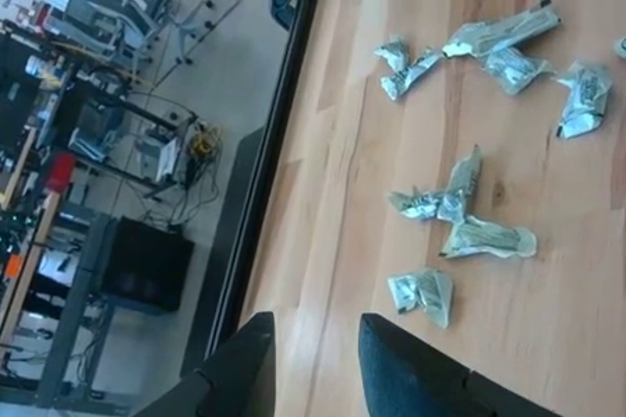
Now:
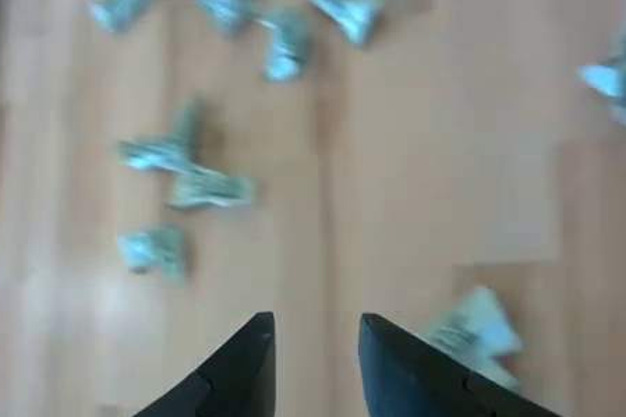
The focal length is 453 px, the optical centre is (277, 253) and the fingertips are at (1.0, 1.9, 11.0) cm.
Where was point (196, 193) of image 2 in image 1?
[470, 243]
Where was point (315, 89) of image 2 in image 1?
[619, 143]
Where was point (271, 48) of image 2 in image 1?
[566, 104]
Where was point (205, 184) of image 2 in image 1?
[480, 235]
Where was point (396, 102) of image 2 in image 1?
out of view
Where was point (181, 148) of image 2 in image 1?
[457, 200]
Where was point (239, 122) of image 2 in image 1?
[523, 176]
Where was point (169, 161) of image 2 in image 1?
[444, 212]
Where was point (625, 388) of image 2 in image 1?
out of view
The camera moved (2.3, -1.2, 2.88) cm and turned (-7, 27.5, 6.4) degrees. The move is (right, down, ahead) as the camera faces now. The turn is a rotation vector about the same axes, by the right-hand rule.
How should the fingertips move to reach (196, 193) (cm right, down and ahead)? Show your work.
Same point in image 1: (470, 243)
Lens distortion: small
Corrected for the turn = (470, 243) rotated by (7, -27.5, -6.4) degrees = (238, 181)
Disparity in x = 238 - 196 = 42 px
Pixels from centre = 238 - 277 = -39 px
Depth = (focal length · move right - pixels from centre · move ahead) / disparity = (453 · 2.3 - (-39) · 2.88) / 42 = (1041.9 - (-112.32)) / 42 = 1154.22 / 42 = 27.5 cm
Right of the camera = (x - centre x) · depth / focal length = (196 - 277) · 27.5 / 453 = -4.9 cm
Down from the camera = (y - centre y) · depth / focal length = (193 - 253) · 27.5 / 453 = -3.6 cm
From the fingertips = (right, down, depth) - fingertips = (-4.9, -3.6, 27.5) - (1.0, 1.9, 11.0) = (-5.9, -5.5, 16.5) cm
Would closing now pinch that exact spot? no
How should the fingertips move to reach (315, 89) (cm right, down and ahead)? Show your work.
Same point in image 1: (619, 143)
Lens distortion: small, but there's too little parallax to triangulate reliably
Estimated depth ≈ 24.7 cm
Right of the camera = (x - centre x) · depth / focal length = (315 - 277) · 24.7 / 453 = 2.1 cm
Down from the camera = (y - centre y) · depth / focal length = (89 - 253) · 24.7 / 453 = -8.9 cm
From the fingertips = (right, down, depth) - fingertips = (2.1, -8.9, 24.7) - (1.0, 1.9, 11.0) = (1.1, -10.8, 13.7) cm
Would closing now pinch that exact spot? no
